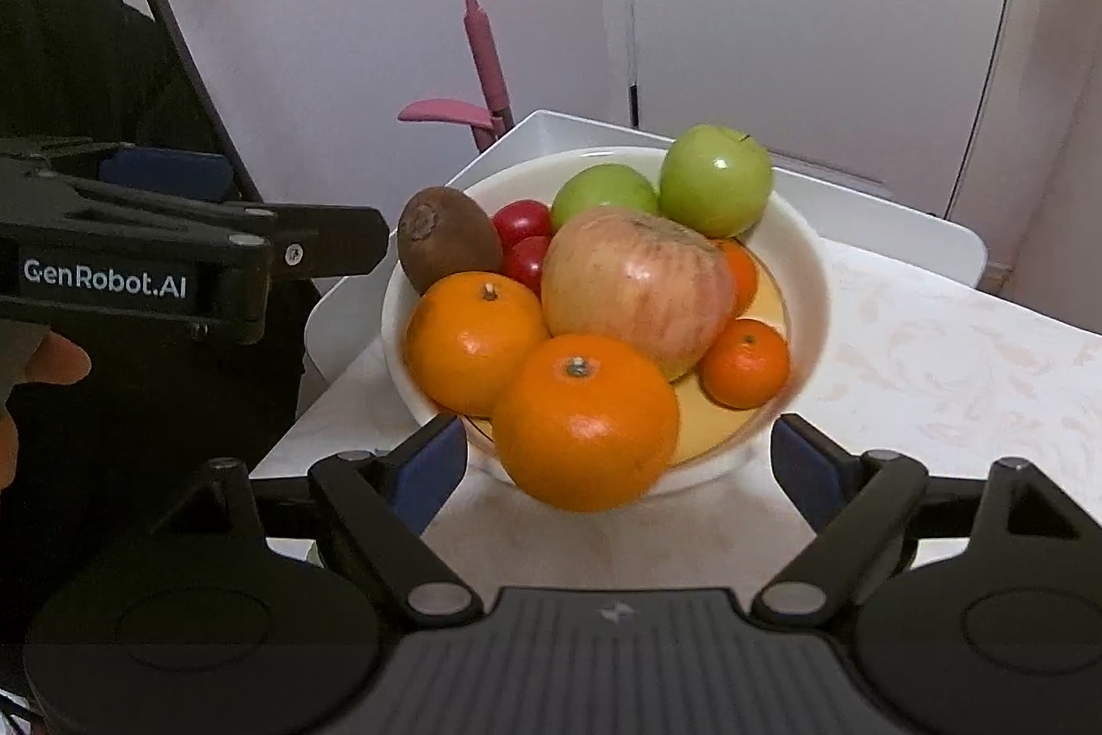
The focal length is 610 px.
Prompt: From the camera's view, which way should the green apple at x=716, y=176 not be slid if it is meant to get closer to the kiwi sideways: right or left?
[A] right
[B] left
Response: A

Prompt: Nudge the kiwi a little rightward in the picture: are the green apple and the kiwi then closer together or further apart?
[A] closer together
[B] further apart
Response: A

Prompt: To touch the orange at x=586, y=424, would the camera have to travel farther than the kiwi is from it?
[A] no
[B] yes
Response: A

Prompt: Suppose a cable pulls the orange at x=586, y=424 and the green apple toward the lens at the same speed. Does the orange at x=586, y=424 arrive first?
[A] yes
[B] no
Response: A

